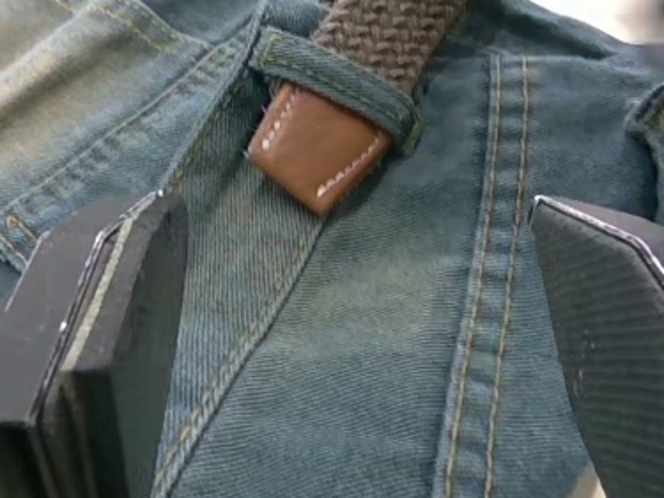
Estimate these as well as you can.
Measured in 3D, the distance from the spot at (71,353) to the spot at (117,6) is 23 centimetres.
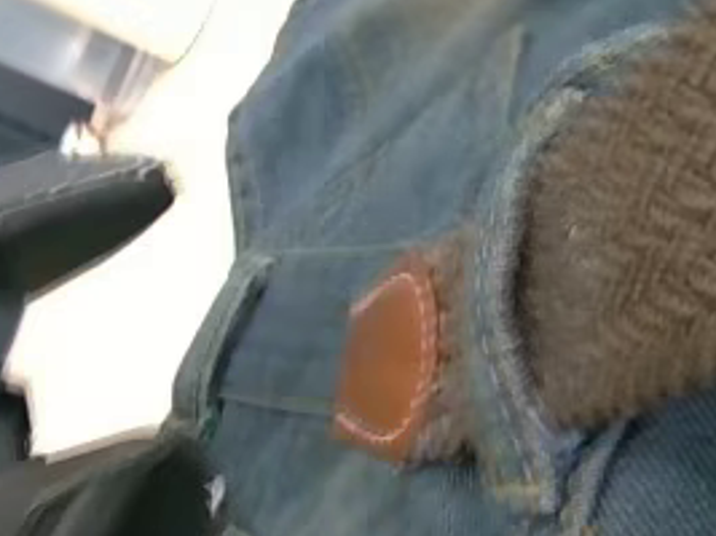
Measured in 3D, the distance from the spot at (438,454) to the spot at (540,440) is 3 centimetres.
